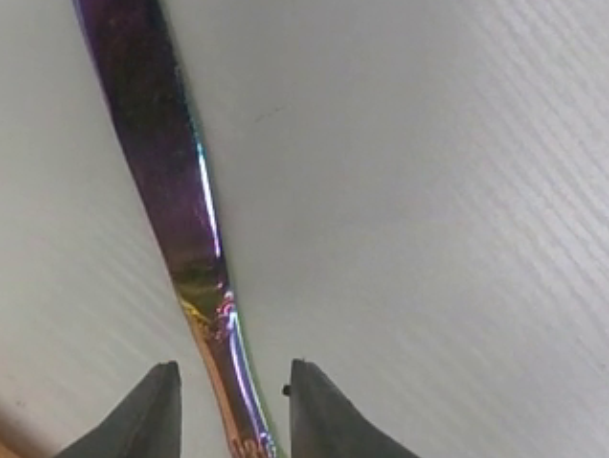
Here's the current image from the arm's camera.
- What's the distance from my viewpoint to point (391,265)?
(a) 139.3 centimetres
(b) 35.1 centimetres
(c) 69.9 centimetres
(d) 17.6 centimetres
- (d) 17.6 centimetres
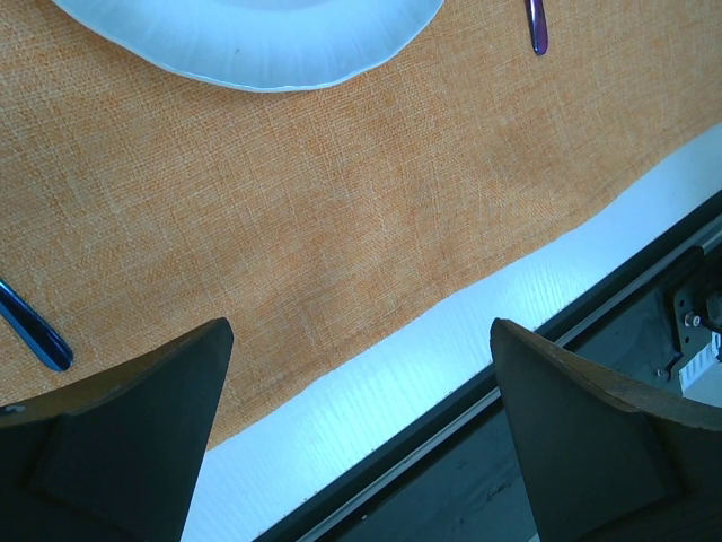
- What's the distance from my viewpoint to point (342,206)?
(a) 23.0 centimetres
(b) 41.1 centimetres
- (a) 23.0 centimetres
